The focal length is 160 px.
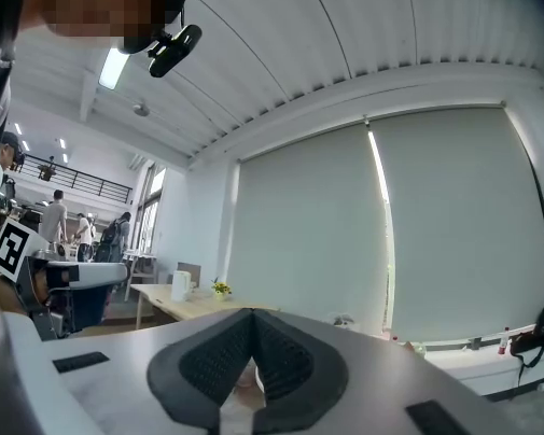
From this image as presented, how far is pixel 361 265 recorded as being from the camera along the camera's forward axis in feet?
4.192

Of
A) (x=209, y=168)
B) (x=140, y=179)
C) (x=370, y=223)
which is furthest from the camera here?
(x=140, y=179)

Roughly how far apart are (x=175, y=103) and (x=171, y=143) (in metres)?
0.927

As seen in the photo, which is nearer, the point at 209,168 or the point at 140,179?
the point at 209,168

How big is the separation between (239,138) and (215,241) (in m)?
1.425

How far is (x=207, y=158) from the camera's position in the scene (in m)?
2.512

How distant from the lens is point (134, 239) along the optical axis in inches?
203.77

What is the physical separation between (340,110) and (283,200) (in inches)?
45.49

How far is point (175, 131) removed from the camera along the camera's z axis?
2.126 metres

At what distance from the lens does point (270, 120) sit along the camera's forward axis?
1.832 metres

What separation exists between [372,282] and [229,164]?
2.206m

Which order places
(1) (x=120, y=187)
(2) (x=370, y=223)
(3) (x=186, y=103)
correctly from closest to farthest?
(2) (x=370, y=223) → (3) (x=186, y=103) → (1) (x=120, y=187)

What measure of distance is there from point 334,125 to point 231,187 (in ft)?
4.896

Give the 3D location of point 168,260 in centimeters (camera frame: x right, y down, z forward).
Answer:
(-188.3, 76.5, 256.0)

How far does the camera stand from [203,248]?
2072mm

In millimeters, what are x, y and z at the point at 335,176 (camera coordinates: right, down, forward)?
(633, -414, 1579)

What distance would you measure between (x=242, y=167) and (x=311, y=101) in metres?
1.262

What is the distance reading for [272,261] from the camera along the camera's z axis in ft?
5.662

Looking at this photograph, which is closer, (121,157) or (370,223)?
(370,223)

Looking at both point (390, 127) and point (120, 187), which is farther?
point (120, 187)

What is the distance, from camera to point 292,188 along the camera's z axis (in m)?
1.807

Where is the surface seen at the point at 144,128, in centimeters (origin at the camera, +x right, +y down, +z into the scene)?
(-192.8, -143.9, 194.6)

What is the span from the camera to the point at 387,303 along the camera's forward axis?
43.28 inches
